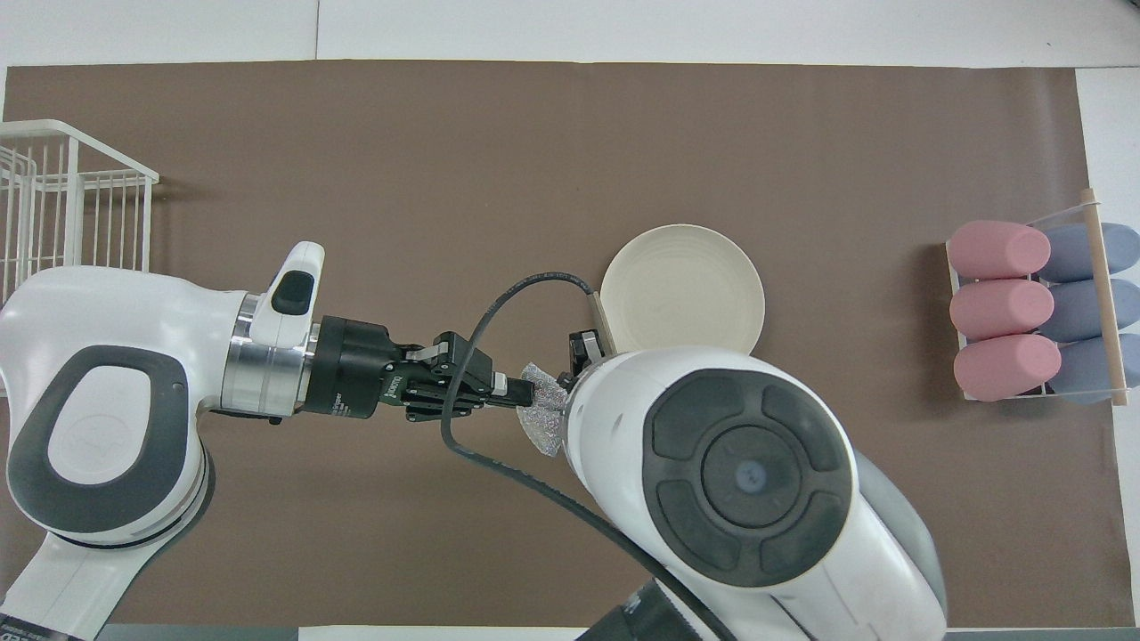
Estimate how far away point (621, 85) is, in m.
0.893
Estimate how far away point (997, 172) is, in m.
0.882
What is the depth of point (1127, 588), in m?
0.812
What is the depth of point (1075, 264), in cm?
75.0
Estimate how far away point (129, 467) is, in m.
0.349
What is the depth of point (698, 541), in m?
0.191
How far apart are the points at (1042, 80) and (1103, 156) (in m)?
0.139
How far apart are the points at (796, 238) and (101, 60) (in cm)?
106.5
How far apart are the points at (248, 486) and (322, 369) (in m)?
0.504
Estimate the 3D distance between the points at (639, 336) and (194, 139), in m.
0.703
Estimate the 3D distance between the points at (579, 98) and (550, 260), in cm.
24.4
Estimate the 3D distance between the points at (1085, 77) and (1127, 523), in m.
0.637
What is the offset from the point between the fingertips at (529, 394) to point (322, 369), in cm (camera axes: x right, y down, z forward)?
-14.1, -2.9, -9.1
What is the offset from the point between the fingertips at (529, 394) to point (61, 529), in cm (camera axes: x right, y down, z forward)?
-25.0, 5.3, -18.3
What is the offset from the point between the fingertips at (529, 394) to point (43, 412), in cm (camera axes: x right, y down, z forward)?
-26.1, -1.2, -18.2
